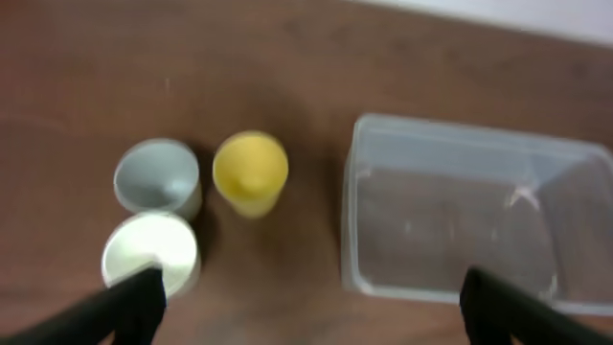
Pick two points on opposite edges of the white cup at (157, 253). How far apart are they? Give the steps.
True size: about 8.0 cm
Edges: (106, 243), (199, 262)
Size in the image = sqrt((199 - 106)^2 + (262 - 243)^2) = 95 px
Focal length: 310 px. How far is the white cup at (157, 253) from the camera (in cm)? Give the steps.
Depth = focal length * true size / size in the image = 310 * 8.0 / 95 = 26.1 cm
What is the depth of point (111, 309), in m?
0.07
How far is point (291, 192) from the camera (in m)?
0.40
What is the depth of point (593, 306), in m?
0.29
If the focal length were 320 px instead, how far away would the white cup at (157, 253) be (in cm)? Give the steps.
Depth = focal length * true size / size in the image = 320 * 8.0 / 95 = 26.9 cm
